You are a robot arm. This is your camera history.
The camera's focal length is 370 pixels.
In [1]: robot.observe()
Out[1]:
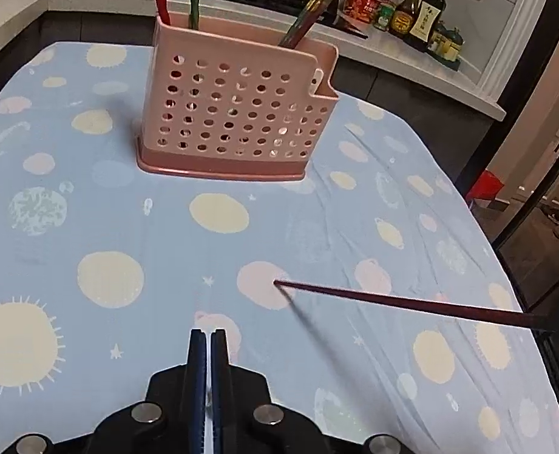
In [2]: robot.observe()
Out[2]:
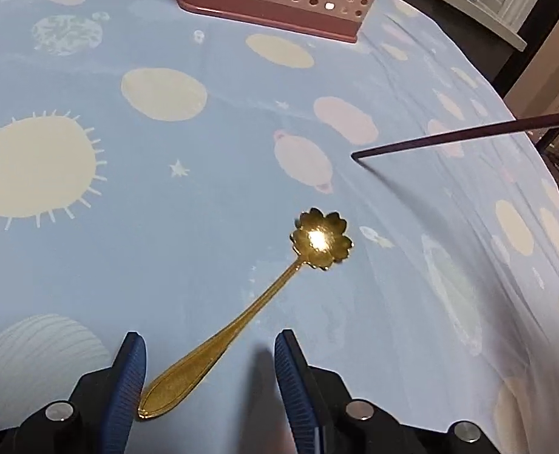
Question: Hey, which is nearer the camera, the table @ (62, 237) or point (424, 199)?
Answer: table @ (62, 237)

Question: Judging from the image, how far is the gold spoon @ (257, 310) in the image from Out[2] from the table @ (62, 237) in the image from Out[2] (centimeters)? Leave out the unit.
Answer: 8.1

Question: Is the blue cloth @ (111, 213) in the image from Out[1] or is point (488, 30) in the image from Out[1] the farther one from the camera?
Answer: point (488, 30) in the image from Out[1]

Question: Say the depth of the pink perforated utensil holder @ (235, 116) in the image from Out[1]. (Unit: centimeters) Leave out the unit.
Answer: 32.5

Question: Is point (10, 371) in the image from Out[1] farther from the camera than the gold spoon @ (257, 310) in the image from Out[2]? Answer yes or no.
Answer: yes

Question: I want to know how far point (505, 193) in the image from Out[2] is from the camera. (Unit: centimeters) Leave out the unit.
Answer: 29.3

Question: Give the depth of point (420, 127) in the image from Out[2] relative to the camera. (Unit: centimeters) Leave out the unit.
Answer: 28.5

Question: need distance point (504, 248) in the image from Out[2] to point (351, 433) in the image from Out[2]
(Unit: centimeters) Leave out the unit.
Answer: 22.8

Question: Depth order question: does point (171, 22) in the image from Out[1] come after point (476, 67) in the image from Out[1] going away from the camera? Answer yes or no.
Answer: no

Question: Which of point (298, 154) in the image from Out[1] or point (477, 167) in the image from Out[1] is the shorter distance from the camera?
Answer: point (298, 154) in the image from Out[1]

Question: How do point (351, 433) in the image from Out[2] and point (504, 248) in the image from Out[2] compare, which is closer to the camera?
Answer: point (351, 433) in the image from Out[2]

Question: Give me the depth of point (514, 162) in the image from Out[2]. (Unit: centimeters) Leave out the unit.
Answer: 35.1

